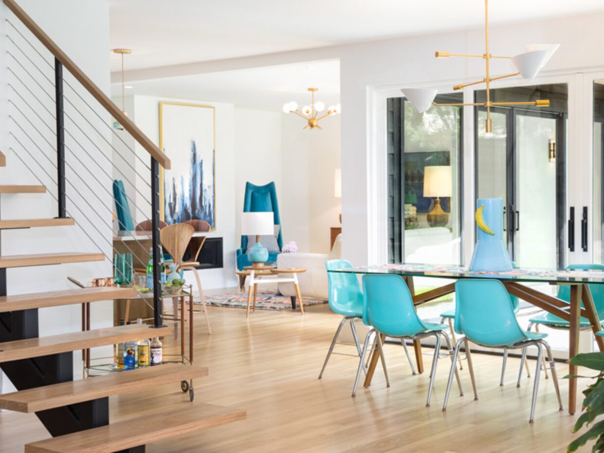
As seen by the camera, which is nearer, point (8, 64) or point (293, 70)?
point (8, 64)

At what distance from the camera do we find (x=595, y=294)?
5797mm

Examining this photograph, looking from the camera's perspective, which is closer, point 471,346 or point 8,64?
point 8,64

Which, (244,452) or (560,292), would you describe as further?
(560,292)

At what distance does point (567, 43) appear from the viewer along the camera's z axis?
6.51 m

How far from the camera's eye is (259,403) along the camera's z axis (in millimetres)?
5185

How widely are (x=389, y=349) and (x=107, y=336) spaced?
143 inches

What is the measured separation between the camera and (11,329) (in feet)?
13.6

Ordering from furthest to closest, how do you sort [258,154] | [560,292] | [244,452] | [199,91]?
[258,154] → [199,91] → [560,292] → [244,452]

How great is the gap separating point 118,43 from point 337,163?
589 cm

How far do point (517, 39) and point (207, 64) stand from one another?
128 inches

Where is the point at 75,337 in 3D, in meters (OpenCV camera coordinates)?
(-1.09, 0.54, 4.07)

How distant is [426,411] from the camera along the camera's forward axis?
196 inches

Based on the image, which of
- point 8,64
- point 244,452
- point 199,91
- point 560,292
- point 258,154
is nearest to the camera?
point 244,452

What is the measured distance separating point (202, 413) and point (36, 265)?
1.17m

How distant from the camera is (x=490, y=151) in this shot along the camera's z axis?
23.3ft

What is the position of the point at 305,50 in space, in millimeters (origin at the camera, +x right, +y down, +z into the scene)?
(36, -1637, 7899)

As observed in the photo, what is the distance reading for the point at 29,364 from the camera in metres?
3.97

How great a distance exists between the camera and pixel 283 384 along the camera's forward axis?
5749mm

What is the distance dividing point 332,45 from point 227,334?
2830 mm

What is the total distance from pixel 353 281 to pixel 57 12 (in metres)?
2.74

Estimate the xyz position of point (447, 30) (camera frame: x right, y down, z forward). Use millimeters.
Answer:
(1202, -1621, 7019)

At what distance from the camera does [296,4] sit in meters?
6.06
